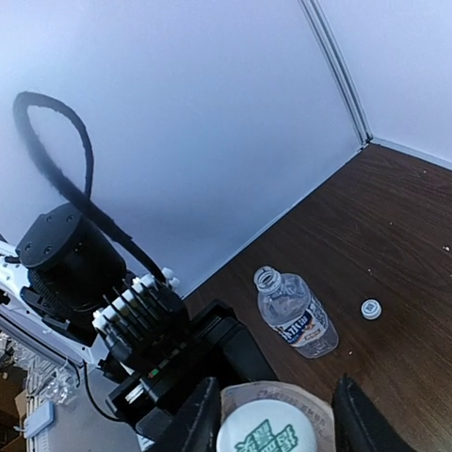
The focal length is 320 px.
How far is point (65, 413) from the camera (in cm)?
59.1
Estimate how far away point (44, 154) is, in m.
0.484
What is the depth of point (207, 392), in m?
0.081
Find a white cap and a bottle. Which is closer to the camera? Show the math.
White cap: pixel (372, 308), depth ≈ 47.2 cm
Bottle: pixel (290, 308), depth ≈ 37.8 cm
Compare the depths: 37.8 < 47.2
Answer: bottle
